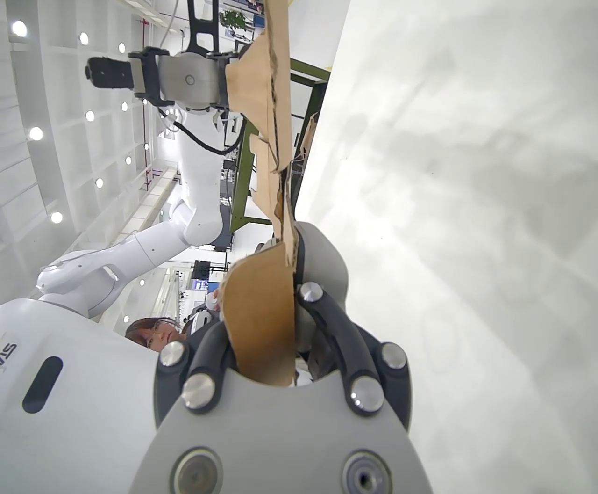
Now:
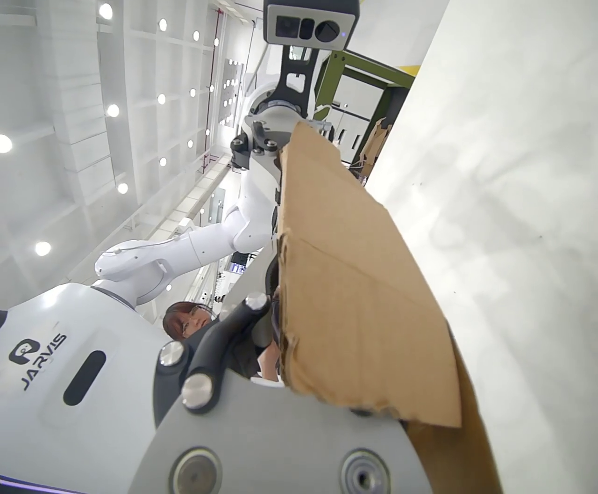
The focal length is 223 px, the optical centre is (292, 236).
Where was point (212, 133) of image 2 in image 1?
[151, 146]
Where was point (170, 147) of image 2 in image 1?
[106, 166]
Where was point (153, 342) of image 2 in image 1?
[114, 345]
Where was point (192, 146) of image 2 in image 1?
[131, 162]
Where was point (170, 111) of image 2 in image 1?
[101, 127]
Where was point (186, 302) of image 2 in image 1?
[149, 319]
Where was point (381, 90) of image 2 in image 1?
[310, 88]
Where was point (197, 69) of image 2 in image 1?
hidden
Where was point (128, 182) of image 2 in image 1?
[62, 210]
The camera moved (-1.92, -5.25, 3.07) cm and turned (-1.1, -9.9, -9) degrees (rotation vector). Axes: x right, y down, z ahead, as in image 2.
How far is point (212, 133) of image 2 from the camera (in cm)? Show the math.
Match in image 1: (151, 146)
Lens distortion: small
With the camera's turn undone = (151, 146) rotated by (1.1, 9.9, 9) degrees = (213, 132)
Shift in x = 213 - 212 = 1 px, too small to triangulate
Depth by eye ~ 694.7 cm
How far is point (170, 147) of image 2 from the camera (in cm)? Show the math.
Match in image 1: (106, 166)
Lens distortion: too large to triangulate
Depth by eye ~ 567.1 cm
